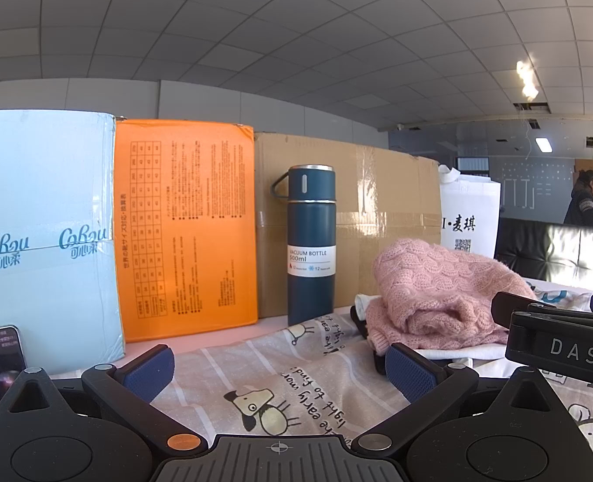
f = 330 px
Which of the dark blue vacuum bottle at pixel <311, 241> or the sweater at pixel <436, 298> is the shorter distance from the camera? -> Looks like the sweater.
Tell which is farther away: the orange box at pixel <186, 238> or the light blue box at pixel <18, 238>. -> The orange box.
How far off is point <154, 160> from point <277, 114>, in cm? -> I get 426.9 cm.
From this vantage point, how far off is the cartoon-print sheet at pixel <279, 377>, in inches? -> 9.8 in or so.
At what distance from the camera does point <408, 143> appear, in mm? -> 5492 mm, roughly.
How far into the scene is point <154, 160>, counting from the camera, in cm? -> 37.2 cm, roughly.
